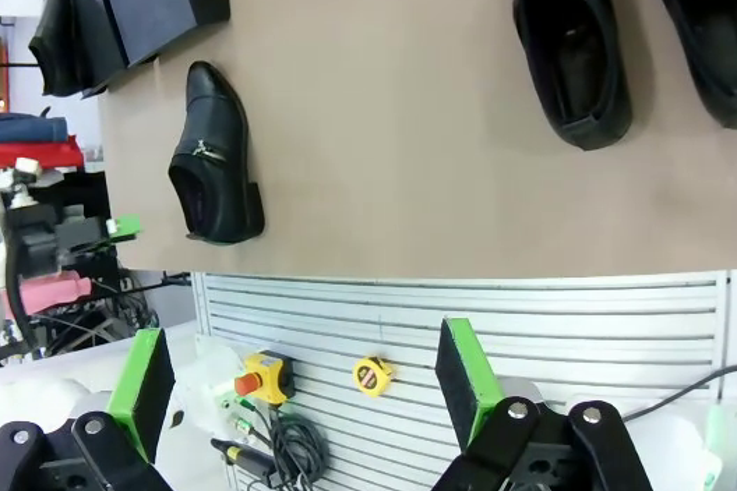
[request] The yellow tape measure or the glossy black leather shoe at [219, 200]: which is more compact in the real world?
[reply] The yellow tape measure
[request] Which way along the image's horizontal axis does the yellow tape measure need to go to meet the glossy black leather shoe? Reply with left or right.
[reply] Left
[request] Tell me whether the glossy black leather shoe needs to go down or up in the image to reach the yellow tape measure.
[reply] Down
